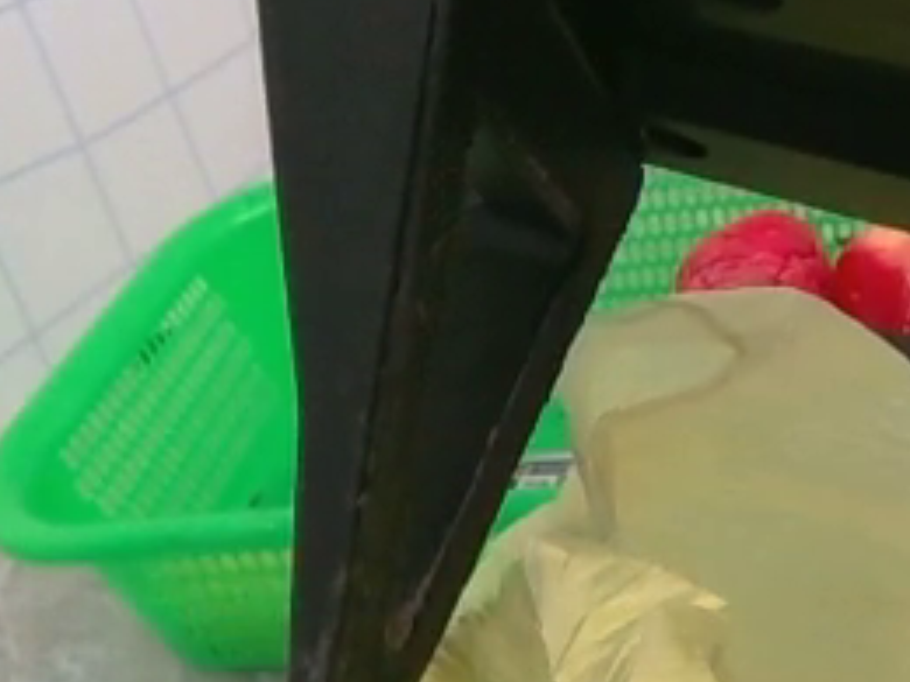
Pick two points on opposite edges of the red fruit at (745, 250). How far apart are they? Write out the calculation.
Real size ~ 5.3 cm
Endpoints: (696, 248), (825, 254)
Size in the image = sqrt((825 - 696)**2 + (254 - 248)**2) = 129 px
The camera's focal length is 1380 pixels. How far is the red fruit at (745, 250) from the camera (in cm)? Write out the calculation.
Depth = focal length * real size / size in the image = 1380 * 5.3 / 129 = 56.7 cm
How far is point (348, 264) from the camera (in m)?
0.112
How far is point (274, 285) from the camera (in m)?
0.640
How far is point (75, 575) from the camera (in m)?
0.581
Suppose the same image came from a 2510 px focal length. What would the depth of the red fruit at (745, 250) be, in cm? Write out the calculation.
Depth = focal length * real size / size in the image = 2510 * 5.3 / 129 = 103.1 cm
